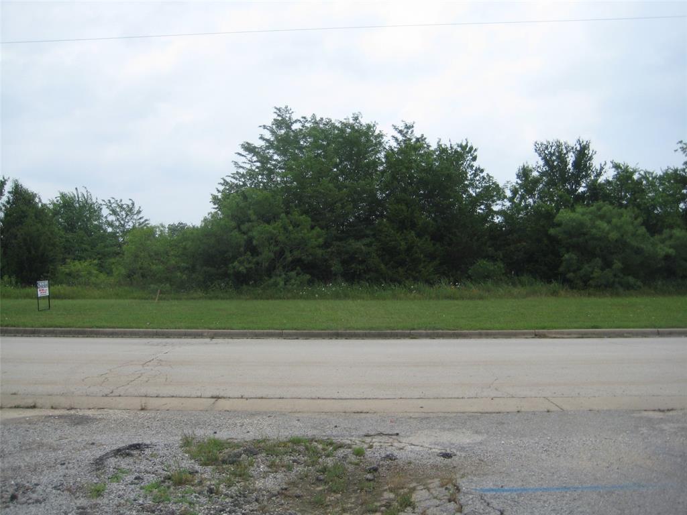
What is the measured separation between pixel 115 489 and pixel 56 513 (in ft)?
1.56

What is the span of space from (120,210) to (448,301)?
2242 inches

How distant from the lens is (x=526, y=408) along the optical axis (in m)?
7.48

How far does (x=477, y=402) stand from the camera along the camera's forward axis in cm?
788

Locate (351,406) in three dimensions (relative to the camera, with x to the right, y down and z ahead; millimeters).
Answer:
(101, 1959, 7637)

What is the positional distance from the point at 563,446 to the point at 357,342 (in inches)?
343

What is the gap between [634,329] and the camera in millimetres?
15664

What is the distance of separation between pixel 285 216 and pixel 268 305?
1074 cm

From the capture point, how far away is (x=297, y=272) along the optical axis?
3309 cm

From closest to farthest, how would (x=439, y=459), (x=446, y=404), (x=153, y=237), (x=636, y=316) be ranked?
(x=439, y=459), (x=446, y=404), (x=636, y=316), (x=153, y=237)

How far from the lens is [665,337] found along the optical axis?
15023 mm

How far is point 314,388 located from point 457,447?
3.29m

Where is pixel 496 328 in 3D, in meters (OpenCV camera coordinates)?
(4.16, 1.93, 15.87)

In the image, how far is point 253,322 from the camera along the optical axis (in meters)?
17.3

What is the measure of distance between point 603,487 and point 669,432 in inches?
82.4

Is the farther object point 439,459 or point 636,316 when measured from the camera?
point 636,316

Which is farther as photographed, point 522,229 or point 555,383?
point 522,229

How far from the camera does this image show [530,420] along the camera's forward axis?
6844mm

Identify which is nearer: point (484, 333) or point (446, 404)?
point (446, 404)

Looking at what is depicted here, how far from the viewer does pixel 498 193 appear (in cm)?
4391

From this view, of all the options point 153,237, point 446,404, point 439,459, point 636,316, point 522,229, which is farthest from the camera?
point 522,229

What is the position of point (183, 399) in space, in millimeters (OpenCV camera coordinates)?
(-2217, 1966, 8062)

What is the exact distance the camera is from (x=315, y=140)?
1644 inches
